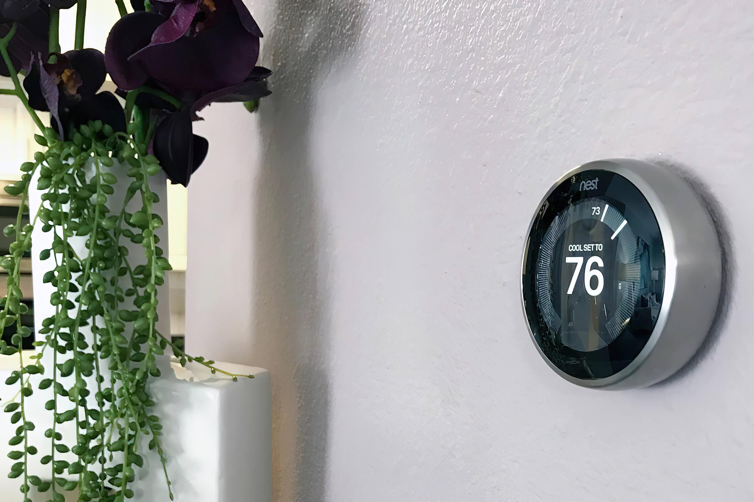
Verify: width of the silver metal ring > 20 centimetres?
(1) No
(2) Yes
Answer: 1
Judging by the image, how wide do you think the nest thermostat is?
(1) 4.3 centimetres
(2) 8.2 centimetres
(3) 2.3 centimetres
Answer: 2
